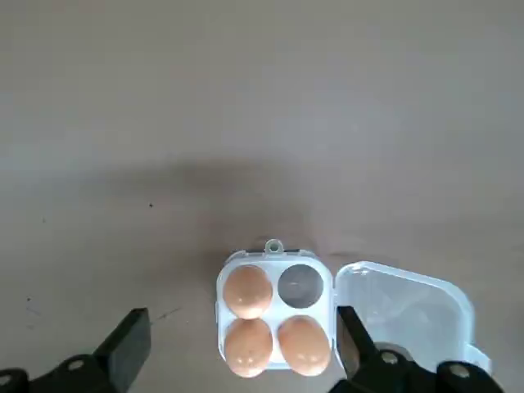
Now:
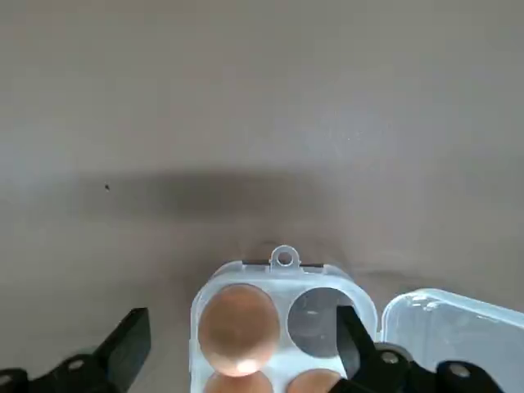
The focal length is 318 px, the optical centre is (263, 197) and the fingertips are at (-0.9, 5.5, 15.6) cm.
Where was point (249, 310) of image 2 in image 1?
[253, 281]
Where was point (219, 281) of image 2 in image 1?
[232, 264]
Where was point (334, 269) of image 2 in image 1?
[306, 252]
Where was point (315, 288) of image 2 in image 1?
[294, 265]
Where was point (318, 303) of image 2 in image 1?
[296, 274]
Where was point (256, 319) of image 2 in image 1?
[258, 286]
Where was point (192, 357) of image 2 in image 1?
[219, 311]
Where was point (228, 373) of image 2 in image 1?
[243, 318]
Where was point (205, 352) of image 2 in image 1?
[229, 306]
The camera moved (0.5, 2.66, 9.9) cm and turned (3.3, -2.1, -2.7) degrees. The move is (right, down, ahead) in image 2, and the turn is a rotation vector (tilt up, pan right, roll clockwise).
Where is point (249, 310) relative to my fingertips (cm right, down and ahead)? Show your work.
Match in image 1: (253, 281)
Lens distortion: small
Without the rotation = (253, 281) rotated by (-3.3, 2.1, 2.7) degrees = (260, 301)
Shift in x = 260 - 249 = 11 px
Pixels from centre = 260 - 263 = -3 px
Depth = (focal length * move right - pixels from centre * move ahead) / shift = (318 * 0.5 - (-3) * 9.9) / 11 = (159 - (-29.7)) / 11 = 188.7 / 11 = 17.2 cm
Right of the camera = (x - centre x) * depth / focal length = (249 - 263) * 17.2 / 318 = -0.8 cm
Down from the camera = (y - centre y) * depth / focal length = (310 - 197) * 17.2 / 318 = 6.1 cm
From the fingertips = (right, down, depth) - fingertips = (-0.8, 6.1, 17.2) - (-0.9, 5.5, 15.6) = (0.1, 0.6, 1.6) cm
Between the fingers? no
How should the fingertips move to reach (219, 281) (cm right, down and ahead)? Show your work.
Match in image 1: (232, 264)
Lens distortion: small
Without the rotation = (232, 264) rotated by (-3.3, 2.1, 2.7) degrees = (240, 282)
Shift in x = 240 - 219 = 21 px
Pixels from centre = 240 - 263 = -23 px
Depth = (focal length * move right - pixels from centre * move ahead) / shift = (318 * 0.5 - (-23) * 9.9) / 21 = (159 - (-227.7)) / 21 = 386.7 / 21 = 18.4 cm
Right of the camera = (x - centre x) * depth / focal length = (219 - 263) * 18.4 / 318 = -2.5 cm
Down from the camera = (y - centre y) * depth / focal length = (281 - 197) * 18.4 / 318 = 4.9 cm
From the fingertips = (right, down, depth) - fingertips = (-2.5, 4.9, 18.4) - (-0.9, 5.5, 15.6) = (-1.6, -0.6, 2.8) cm
Between the fingers? no
